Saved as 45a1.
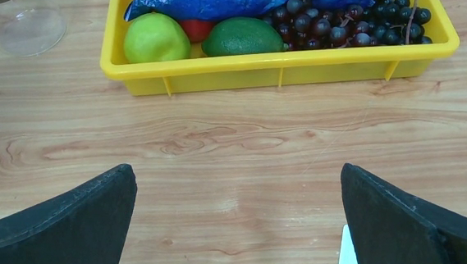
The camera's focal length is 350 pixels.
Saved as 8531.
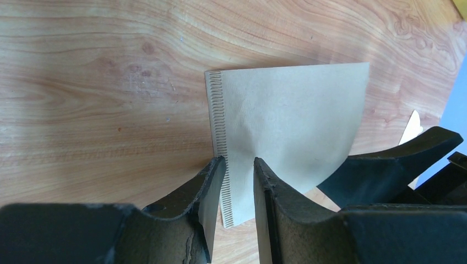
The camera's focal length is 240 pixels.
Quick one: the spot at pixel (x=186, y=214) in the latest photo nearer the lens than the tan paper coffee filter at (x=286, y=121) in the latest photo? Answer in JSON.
{"value": true}
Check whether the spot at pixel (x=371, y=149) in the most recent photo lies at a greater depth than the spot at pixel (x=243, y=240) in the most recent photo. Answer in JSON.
{"value": true}
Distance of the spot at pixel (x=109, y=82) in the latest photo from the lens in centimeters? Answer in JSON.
{"value_cm": 10}
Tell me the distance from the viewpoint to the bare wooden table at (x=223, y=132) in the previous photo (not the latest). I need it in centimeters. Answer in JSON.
{"value_cm": 38}
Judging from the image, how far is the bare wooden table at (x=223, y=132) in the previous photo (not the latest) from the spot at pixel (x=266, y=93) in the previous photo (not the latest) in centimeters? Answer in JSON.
{"value_cm": 7}
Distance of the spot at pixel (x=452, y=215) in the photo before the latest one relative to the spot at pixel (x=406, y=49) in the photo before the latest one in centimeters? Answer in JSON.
{"value_cm": 31}
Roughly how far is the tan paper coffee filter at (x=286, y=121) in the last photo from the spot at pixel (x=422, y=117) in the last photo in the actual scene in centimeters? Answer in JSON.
{"value_cm": 41}
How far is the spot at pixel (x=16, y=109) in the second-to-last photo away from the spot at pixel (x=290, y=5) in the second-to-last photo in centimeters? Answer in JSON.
{"value_cm": 34}
